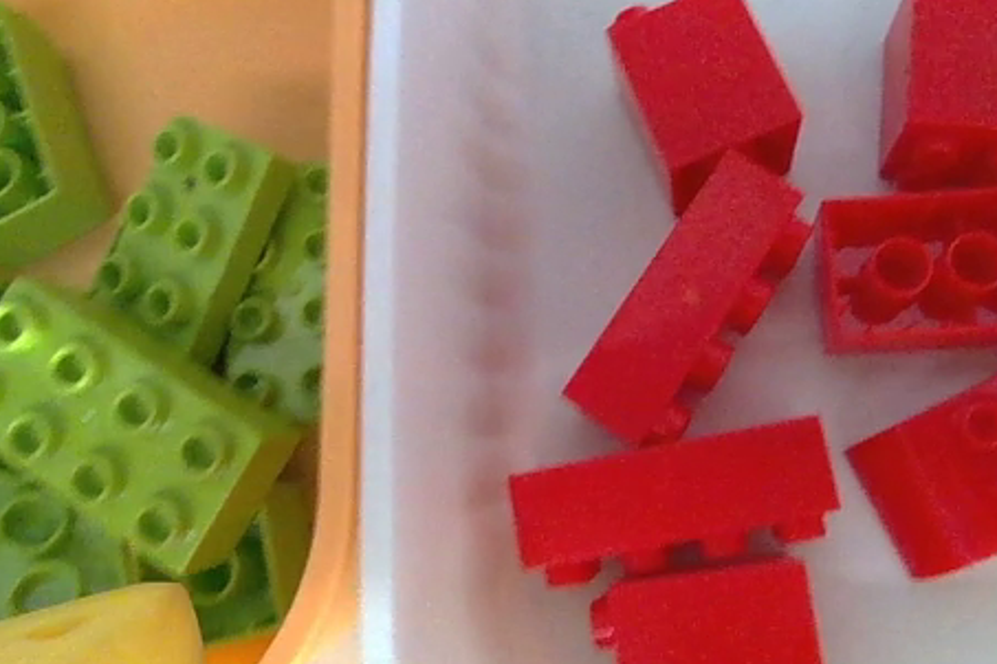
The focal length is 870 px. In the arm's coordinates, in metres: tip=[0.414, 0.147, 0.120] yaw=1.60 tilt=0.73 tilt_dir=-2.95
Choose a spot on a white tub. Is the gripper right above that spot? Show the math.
White tub: pixel (469, 53)
Where the gripper would land: (660, 591)
Offset right in the picture: about -0.045 m
Offset up in the picture: about 0.124 m
Picture right, in the arm's axes = (cos(yaw), sin(yaw)) = (cos(1.60), sin(1.60)) = (-0.029, 1.000)
Picture up, in the arm's axes = (-sin(yaw), cos(yaw)) = (-1.000, -0.029)
Move = offset right * picture right + offset up * picture up = -0.045 * (-0.029, 1.000) + 0.124 * (-1.000, -0.029) = (-0.123, -0.049) m
Goal = tip + move = (0.414, 0.147) + (-0.123, -0.049) = (0.291, 0.098) m
Length of the move = sqrt((-0.123)^2 + (-0.049)^2) = 0.132 m
Lined up (within 0.02 m)? 0.132 >= 0.02, so no
